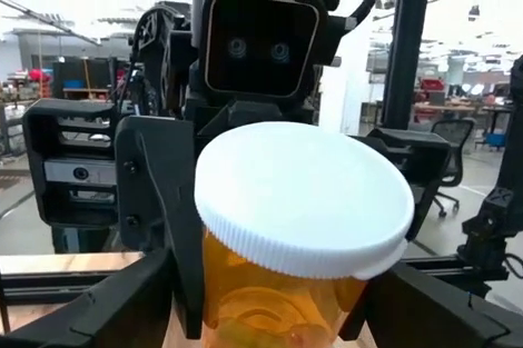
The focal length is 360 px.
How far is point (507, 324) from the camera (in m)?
0.06
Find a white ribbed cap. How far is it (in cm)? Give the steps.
Location: (305, 204)
Endpoints: (196, 179), (411, 222)
Span in the image = √((411 - 196)² + (222 - 179)²) = 219 px
Real span ≈ 4.2 cm
Depth = focal length · real span / span in the image = 360 · 4.2 / 219 = 6.9 cm
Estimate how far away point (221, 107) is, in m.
0.17
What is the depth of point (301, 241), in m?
0.06
